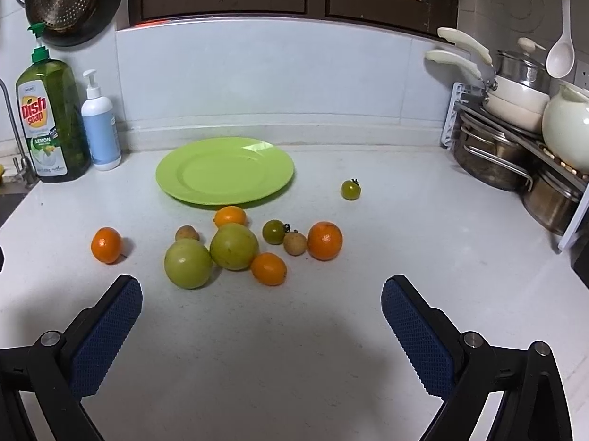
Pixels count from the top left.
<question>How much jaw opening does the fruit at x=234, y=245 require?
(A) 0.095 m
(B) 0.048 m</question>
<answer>(B) 0.048 m</answer>
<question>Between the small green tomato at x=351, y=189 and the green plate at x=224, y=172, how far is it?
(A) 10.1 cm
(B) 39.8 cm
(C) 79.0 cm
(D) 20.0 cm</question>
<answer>(D) 20.0 cm</answer>
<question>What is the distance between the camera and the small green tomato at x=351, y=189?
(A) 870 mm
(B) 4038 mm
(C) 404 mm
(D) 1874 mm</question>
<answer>(C) 404 mm</answer>
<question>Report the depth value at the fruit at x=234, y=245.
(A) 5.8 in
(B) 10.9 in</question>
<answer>(B) 10.9 in</answer>
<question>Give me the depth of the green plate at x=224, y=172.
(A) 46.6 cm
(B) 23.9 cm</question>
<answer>(A) 46.6 cm</answer>
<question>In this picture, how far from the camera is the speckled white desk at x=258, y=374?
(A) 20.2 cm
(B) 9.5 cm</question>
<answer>(A) 20.2 cm</answer>
